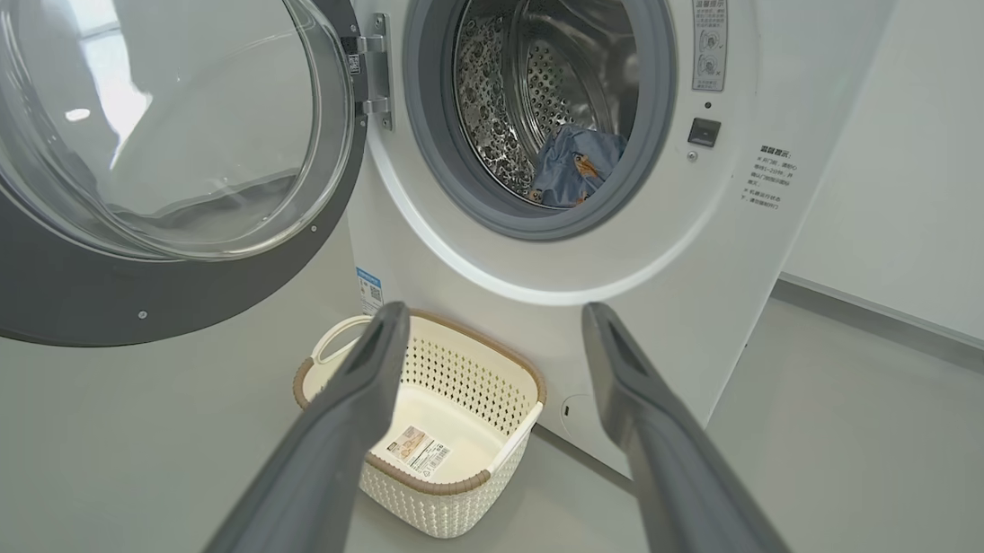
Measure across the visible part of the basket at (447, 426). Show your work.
Real size ~ 25.7 cm
Edges: (407, 521), (486, 338)
Apparent size = sqrt((486 - 407)**2 + (521 - 338)**2) = 199 px
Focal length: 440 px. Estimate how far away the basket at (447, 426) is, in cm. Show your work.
Depth = focal length * real size / apparent size = 440 * 25.7 / 199 = 56.8 cm
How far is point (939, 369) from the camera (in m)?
0.851
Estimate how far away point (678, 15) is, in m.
0.352
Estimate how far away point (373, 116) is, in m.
0.598
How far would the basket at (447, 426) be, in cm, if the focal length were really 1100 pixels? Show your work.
Depth = focal length * real size / apparent size = 1100 * 25.7 / 199 = 142.1 cm
